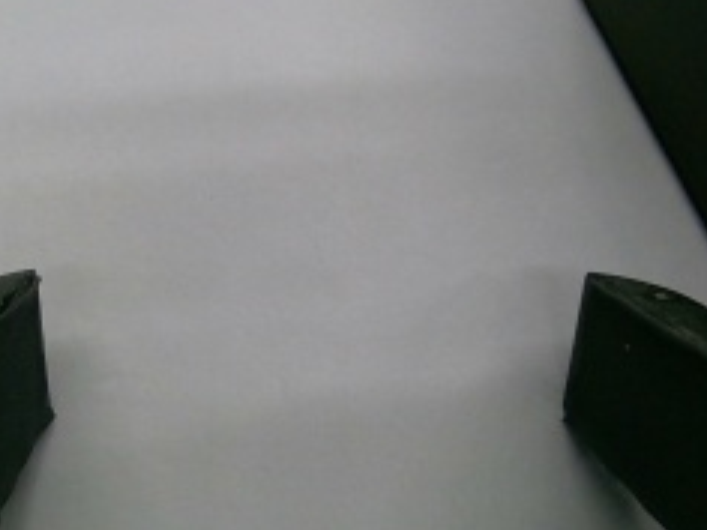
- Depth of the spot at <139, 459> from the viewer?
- 132 mm
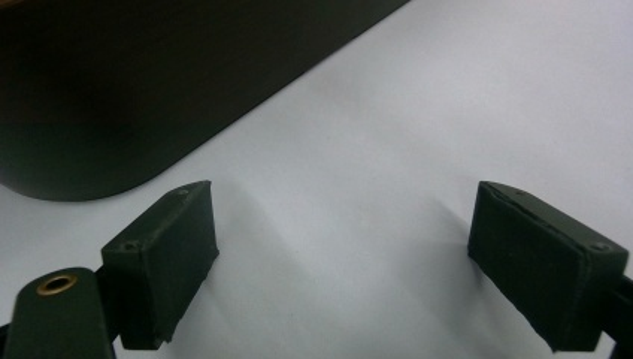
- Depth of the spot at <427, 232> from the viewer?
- 103 mm
